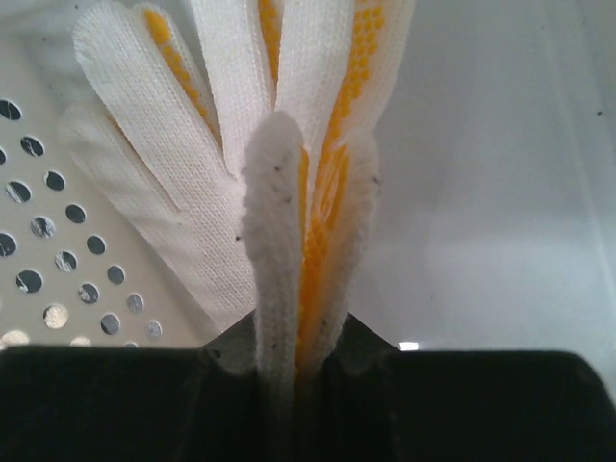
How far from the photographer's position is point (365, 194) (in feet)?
0.25

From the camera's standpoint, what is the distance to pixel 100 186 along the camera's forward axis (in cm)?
14.9

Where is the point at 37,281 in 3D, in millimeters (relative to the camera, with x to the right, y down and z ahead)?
(-94, 16, 129)

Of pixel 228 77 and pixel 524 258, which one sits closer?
pixel 228 77

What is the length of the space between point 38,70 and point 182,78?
0.07 metres

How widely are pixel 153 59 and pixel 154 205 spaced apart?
0.172 ft

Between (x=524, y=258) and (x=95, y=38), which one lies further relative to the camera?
(x=524, y=258)

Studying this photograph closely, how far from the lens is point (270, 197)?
65 mm

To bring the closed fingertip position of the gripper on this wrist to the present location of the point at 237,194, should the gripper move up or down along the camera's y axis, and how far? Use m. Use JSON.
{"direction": "up", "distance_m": 0.034}

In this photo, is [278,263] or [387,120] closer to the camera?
[278,263]

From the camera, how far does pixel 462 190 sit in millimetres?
139

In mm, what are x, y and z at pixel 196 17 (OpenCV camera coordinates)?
(-35, -68, 117)

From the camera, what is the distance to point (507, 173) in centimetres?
13.4

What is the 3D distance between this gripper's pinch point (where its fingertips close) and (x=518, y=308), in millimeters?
88

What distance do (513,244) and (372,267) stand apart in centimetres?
5.5

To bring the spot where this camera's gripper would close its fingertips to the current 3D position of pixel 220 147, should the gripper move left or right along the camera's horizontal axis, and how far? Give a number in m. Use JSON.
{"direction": "left", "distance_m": 0.029}

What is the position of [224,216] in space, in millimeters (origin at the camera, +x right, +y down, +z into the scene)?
(-31, -7, 141)

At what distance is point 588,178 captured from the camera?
129 mm

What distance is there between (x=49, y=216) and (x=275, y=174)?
116 millimetres

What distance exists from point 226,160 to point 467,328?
12.0 centimetres

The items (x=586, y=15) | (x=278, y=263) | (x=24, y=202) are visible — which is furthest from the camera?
(x=24, y=202)

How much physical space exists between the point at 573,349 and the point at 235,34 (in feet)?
0.57

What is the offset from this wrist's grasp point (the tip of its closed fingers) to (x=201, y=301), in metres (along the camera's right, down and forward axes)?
(-0.043, 0.008, 0.010)

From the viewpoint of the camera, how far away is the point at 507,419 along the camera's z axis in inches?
1.17

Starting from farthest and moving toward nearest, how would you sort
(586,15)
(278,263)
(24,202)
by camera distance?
(24,202) > (586,15) > (278,263)

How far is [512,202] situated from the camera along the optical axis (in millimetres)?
138

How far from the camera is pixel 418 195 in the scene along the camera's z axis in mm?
143
